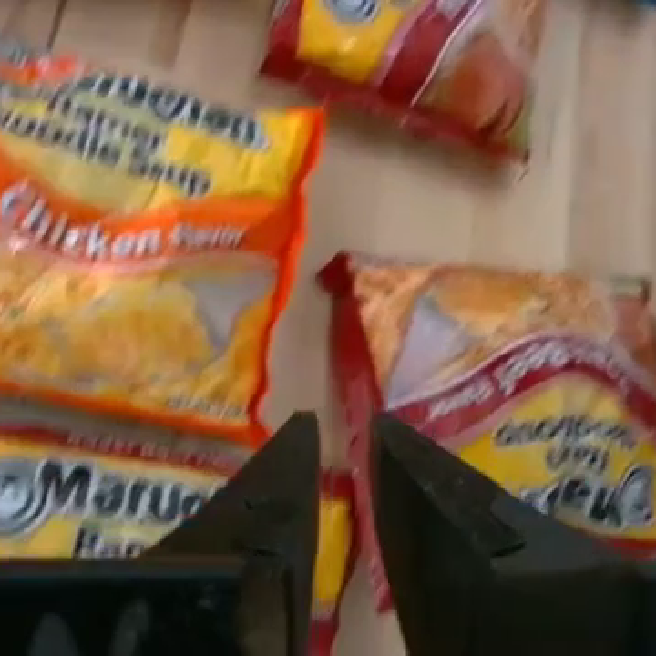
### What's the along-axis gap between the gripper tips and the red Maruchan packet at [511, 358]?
about 0.09 meters

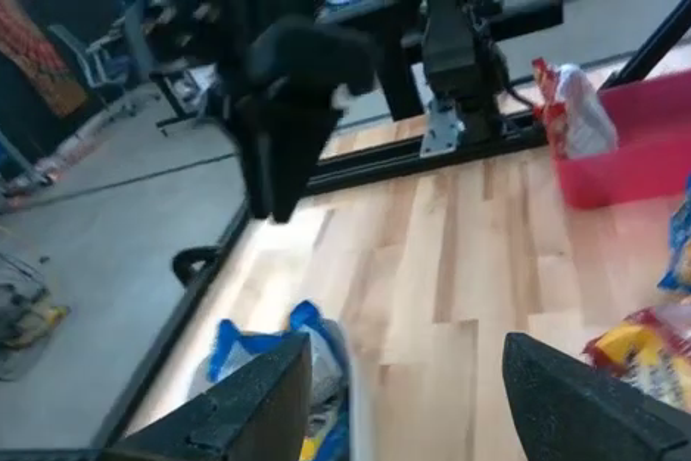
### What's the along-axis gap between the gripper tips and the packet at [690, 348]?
about 0.18 meters

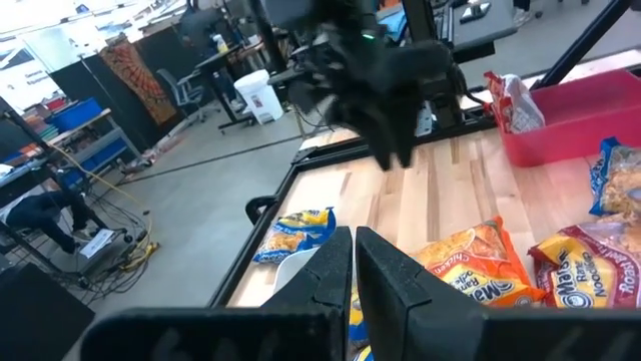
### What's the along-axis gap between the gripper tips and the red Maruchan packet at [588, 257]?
about 0.18 meters

